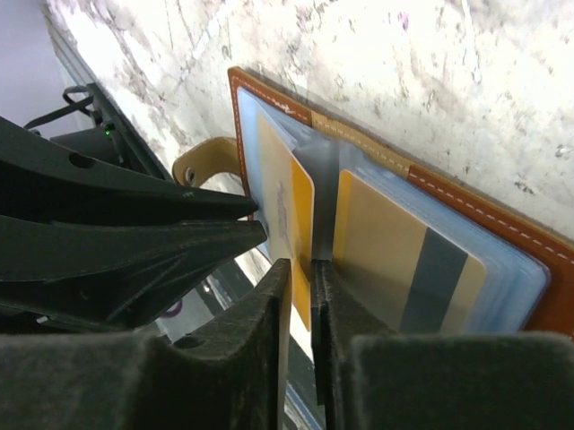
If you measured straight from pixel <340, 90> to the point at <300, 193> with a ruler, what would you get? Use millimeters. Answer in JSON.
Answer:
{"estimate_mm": 38}
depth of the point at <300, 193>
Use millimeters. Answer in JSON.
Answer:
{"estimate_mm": 142}
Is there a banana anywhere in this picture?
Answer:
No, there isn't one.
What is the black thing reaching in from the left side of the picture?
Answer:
It is a black gripper finger with long open slots in it.
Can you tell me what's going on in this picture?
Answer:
Black gripper fingers are reaching into an open brown-edged wallet or card holder with tan cards in it, lying on a speckled pale surface.
